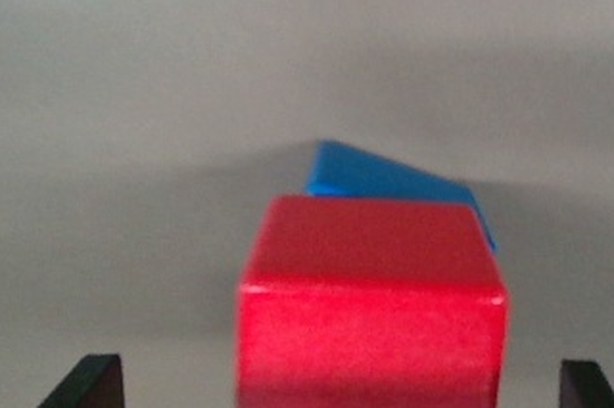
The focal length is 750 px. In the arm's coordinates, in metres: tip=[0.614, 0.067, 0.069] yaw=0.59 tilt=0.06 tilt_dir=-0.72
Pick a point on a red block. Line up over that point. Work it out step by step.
Red block: pixel (375, 301)
Where the gripper would land: (349, 378)
Error right in the picture ≈ 0.006 m
Error up in the picture ≈ 0.030 m
Picture right, in the arm's axes = (cos(yaw), sin(yaw)) = (cos(0.59), sin(0.59)) = (0.831, 0.556)
Picture up, in the arm's axes = (-sin(yaw), cos(yaw)) = (-0.556, 0.831)
Move = error right × picture right + error up × picture up = 0.006 × (0.831, 0.556) + 0.030 × (-0.556, 0.831) = (-0.012, 0.028) m
Target = tip + move = (0.614, 0.067) + (-0.012, 0.028) = (0.602, 0.095) m
Distance to move = √((-0.012)² + 0.028²) = 0.030 m
Already lined up (within 0.02 m)? 0.030 ≥ 0.02, so no
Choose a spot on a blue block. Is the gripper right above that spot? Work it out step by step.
Blue block: pixel (344, 171)
Where the gripper would land: (349, 378)
Error right in the picture ≈ -0.004 m
Error up in the picture ≈ 0.032 m
Picture right, in the arm's axes = (cos(yaw), sin(yaw)) = (cos(0.59), sin(0.59)) = (0.831, 0.556)
Picture up, in the arm's axes = (-sin(yaw), cos(yaw)) = (-0.556, 0.831)
Move = error right × picture right + error up × picture up = -0.004 × (0.831, 0.556) + 0.032 × (-0.556, 0.831) = (-0.021, 0.024) m
Target = tip + move = (0.614, 0.067) + (-0.021, 0.024) = (0.593, 0.091) m
Distance to move = √((-0.021)² + 0.024²) = 0.032 m
Lined up (within 0.02 m)? 0.032 ≥ 0.02, so no
